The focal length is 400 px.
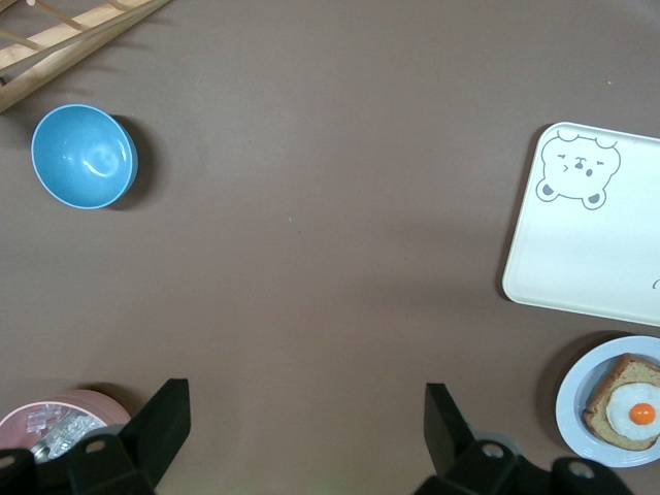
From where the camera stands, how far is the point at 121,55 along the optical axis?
1.803 feet

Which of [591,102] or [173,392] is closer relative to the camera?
[173,392]

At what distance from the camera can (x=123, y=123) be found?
0.57m

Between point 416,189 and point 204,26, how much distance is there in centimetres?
36.9

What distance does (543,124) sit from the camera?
1.843 ft

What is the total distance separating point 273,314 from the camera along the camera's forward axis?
615mm

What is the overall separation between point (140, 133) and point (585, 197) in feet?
2.13

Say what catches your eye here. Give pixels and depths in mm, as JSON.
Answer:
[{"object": "plate", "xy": [575, 397], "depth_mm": 614}]

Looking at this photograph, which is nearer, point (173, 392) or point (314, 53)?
point (173, 392)

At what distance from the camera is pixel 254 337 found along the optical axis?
0.62 metres

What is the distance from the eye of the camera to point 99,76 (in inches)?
21.85

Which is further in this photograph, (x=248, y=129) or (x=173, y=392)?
(x=248, y=129)

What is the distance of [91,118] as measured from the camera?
53.2cm

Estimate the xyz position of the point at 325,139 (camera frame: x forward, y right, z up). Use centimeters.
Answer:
(56.8, -1.1, 16.0)

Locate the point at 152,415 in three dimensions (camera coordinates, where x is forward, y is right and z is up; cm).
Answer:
(12.6, -5.8, -5.2)

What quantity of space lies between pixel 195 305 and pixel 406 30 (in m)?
0.50

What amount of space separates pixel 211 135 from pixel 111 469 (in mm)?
531

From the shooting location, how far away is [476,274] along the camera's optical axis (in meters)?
0.60
